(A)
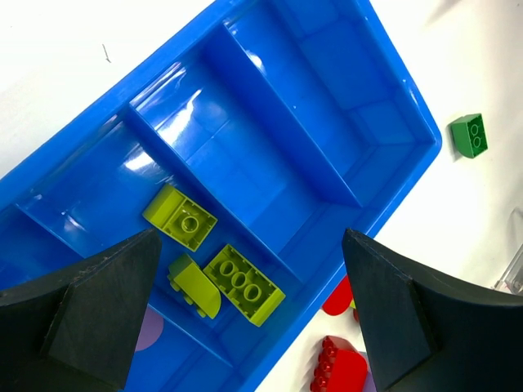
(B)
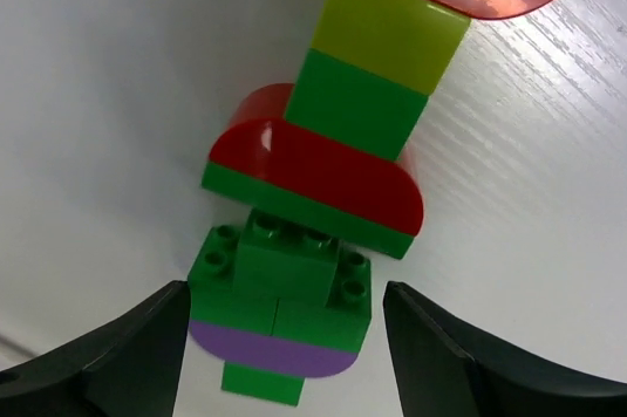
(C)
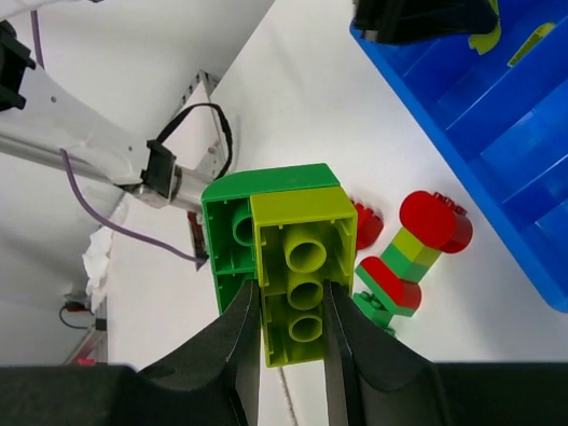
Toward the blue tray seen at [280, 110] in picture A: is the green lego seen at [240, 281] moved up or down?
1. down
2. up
2
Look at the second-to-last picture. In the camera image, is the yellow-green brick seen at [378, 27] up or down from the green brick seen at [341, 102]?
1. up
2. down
1
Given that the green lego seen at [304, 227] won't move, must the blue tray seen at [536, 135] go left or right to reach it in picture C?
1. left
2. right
1
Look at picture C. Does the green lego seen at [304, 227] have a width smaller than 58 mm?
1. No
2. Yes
2
